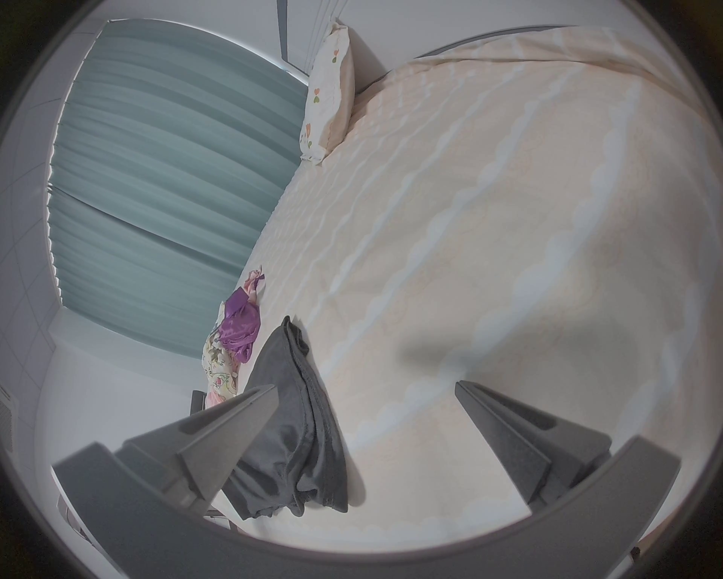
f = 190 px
Can you tell me whether the surface at (386, 194) or the surface at (192, 226) is closer to the camera? Return JSON.
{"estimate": "surface at (386, 194)"}
Estimate the distance between the camera and the surface at (436, 233). In cm, please. Return JSON.
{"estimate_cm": 14.0}
Depth-wise, which is further back, the surface at (474, 130) or the surface at (471, 274)? Return JSON.
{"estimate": "surface at (474, 130)"}
The surface at (513, 247) — depth (cm)? Return JSON.
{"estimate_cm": 9.3}
For the log: distance between the surface at (181, 316) and the surface at (436, 233) (cm)? Return JSON.
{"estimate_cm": 258.1}
Tell me the distance between the camera and the surface at (181, 316). In cm, please. Return JSON.
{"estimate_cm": 167.5}
